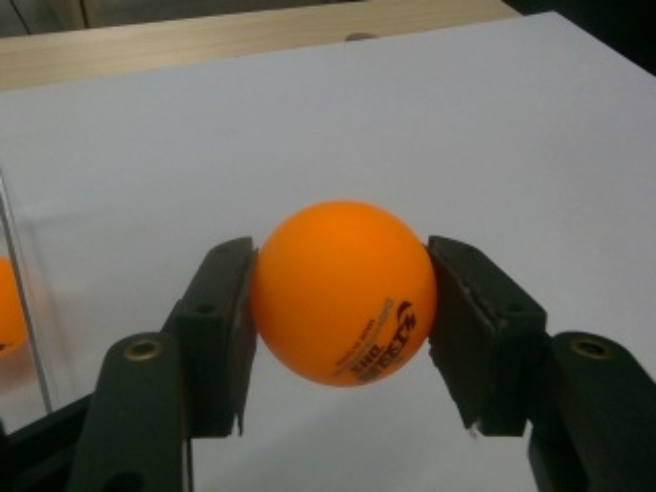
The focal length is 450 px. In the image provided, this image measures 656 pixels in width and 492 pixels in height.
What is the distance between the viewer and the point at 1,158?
232 millimetres

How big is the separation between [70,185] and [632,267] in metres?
0.339

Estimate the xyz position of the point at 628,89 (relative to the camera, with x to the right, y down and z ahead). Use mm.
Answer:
(286, -150, 444)

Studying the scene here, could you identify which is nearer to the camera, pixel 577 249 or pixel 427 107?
pixel 577 249

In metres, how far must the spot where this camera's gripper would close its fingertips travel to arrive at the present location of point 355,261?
0.044

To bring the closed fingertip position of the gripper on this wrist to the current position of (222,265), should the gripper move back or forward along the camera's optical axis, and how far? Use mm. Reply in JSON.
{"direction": "back", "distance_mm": 28}

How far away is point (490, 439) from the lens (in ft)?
0.658

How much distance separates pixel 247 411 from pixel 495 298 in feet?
0.457

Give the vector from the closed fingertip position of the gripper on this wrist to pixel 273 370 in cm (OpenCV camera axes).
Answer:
(-2.6, 4.7, 8.2)

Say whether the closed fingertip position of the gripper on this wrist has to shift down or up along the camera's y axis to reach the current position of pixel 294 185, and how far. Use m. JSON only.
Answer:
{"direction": "up", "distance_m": 0.044}

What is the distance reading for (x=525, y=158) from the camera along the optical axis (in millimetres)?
339

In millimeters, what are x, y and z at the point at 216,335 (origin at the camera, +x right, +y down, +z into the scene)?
(-18, 14, 69)

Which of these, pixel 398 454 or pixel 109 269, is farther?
pixel 109 269

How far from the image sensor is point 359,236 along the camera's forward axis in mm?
73

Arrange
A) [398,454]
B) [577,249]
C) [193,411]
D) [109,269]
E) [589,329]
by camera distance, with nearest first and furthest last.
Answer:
[193,411] → [398,454] → [109,269] → [589,329] → [577,249]

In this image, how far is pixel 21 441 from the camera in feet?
0.191

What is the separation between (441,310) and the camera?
0.277ft

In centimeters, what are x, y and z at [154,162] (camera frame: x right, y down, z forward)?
(-10.2, -4.9, 25.5)

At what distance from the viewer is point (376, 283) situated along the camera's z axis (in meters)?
0.070

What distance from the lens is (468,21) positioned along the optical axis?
51.8 centimetres

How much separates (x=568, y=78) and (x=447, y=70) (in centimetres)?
12.8

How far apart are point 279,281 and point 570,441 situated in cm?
4.8

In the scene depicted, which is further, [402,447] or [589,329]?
[589,329]

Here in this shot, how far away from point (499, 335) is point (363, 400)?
0.461 feet

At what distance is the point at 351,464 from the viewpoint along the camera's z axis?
0.180m

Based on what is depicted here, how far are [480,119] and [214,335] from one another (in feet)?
1.113

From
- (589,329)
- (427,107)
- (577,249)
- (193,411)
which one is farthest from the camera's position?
(427,107)
